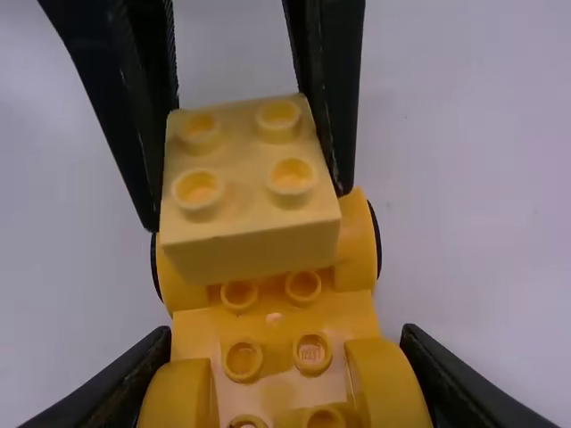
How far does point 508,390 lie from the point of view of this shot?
It's roughly 9.4 centimetres from the lens.
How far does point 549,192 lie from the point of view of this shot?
It's roughly 13.0 centimetres from the lens.
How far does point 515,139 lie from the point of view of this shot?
It's roughly 14.5 centimetres from the lens.
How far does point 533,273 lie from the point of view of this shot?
It's roughly 11.3 centimetres from the lens.
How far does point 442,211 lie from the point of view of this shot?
It's roughly 12.6 centimetres from the lens.
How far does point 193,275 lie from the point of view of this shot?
It's roughly 7.4 centimetres from the lens.
